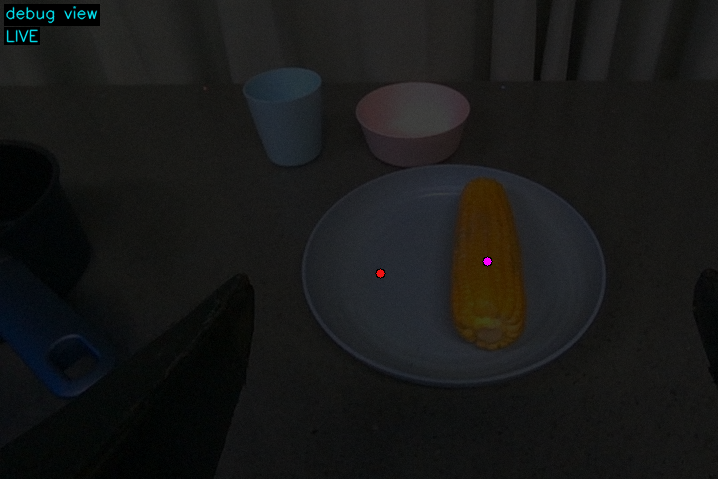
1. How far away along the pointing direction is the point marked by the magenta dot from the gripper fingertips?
The point marked by the magenta dot: 20.6 cm.
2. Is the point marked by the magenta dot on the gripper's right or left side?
It's right for the point marked by the magenta dot.
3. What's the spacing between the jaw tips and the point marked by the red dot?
32.1 cm from the fingertips.
